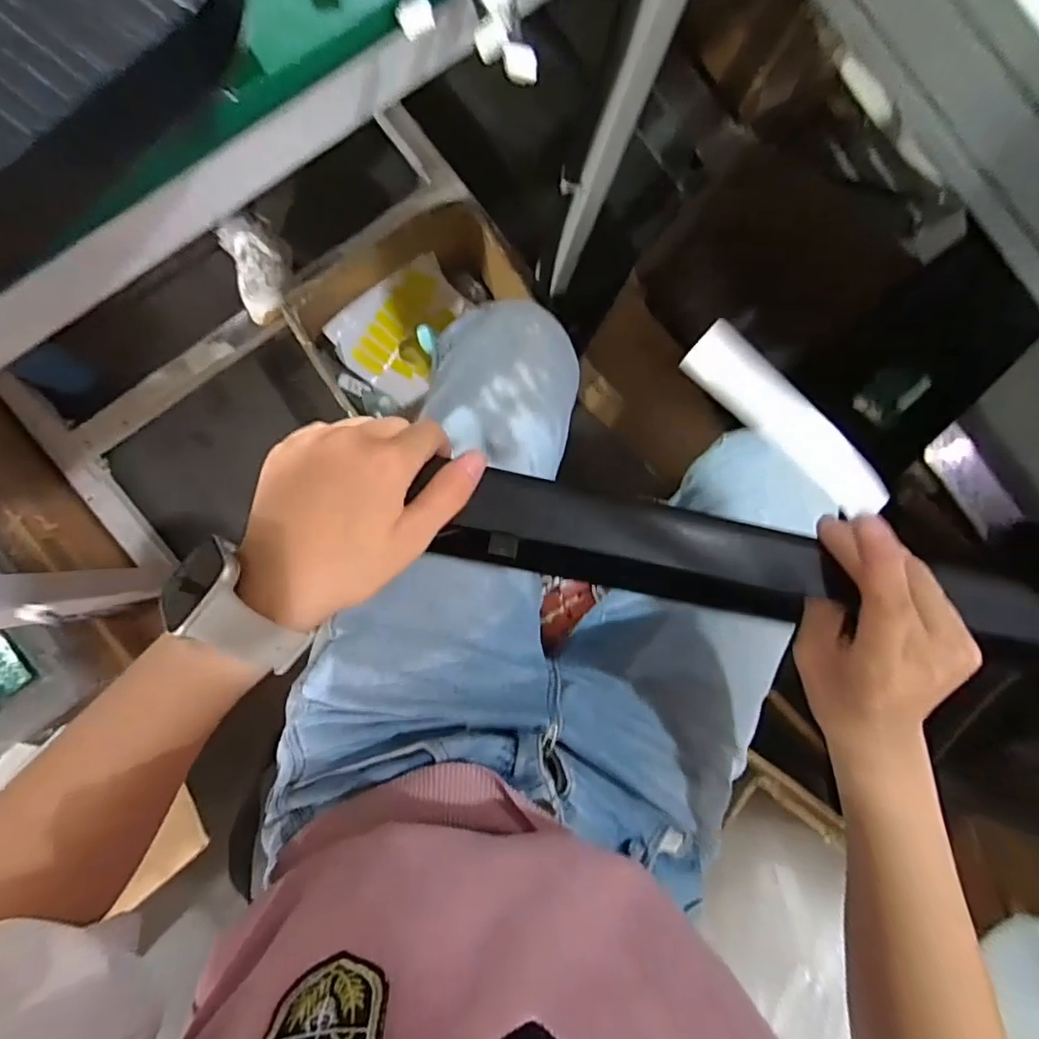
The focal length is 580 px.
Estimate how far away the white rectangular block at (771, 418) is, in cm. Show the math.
Edges: (697, 340), (885, 506)
Actual size ≈ 11.6 cm
Size in pixels = √((885 - 697)² + (506 - 340)²) = 251 px
Distance from the camera = focal length × actual size / size in pixels = 580 × 11.6 / 251 = 26.8 cm
